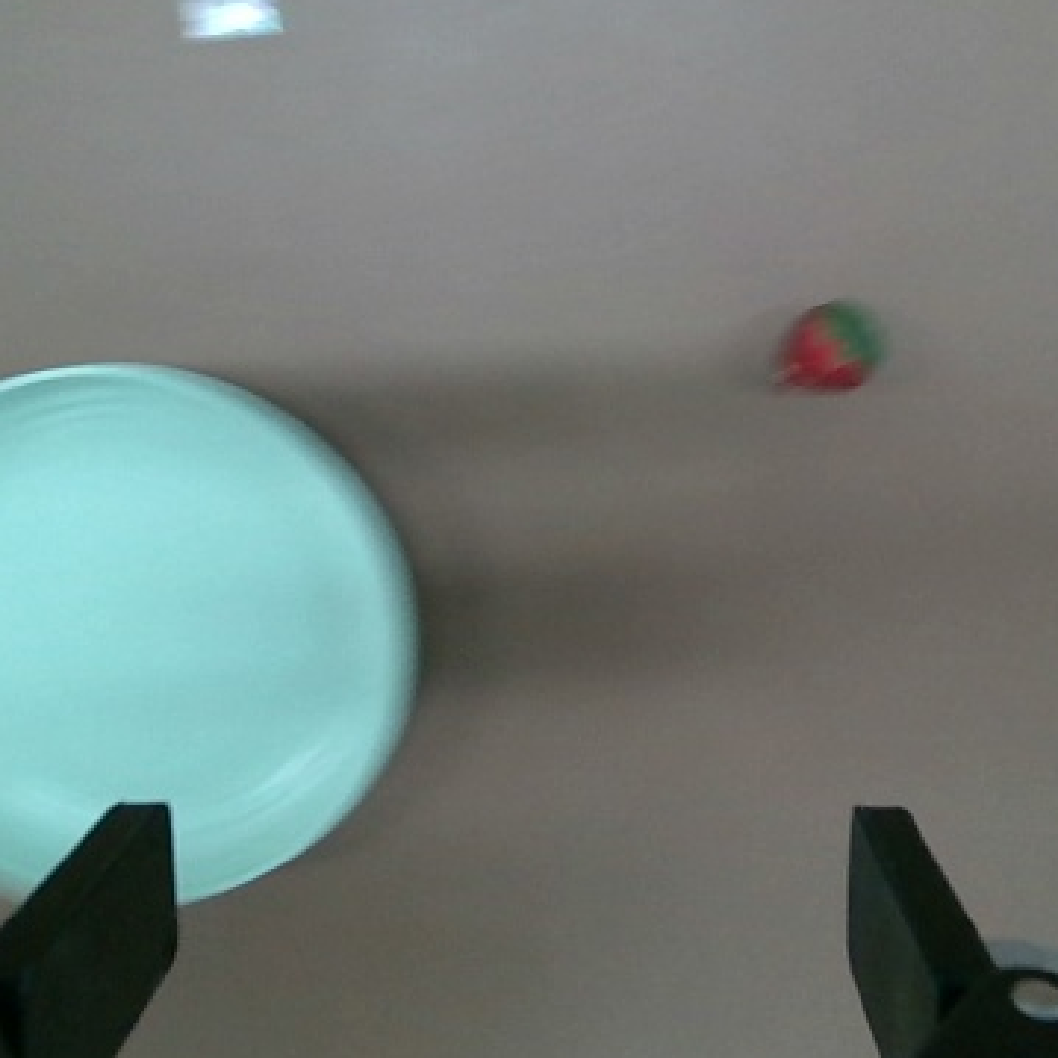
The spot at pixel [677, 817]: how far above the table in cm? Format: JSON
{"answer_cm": 0.0}
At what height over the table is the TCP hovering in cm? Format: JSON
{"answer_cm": 25.5}
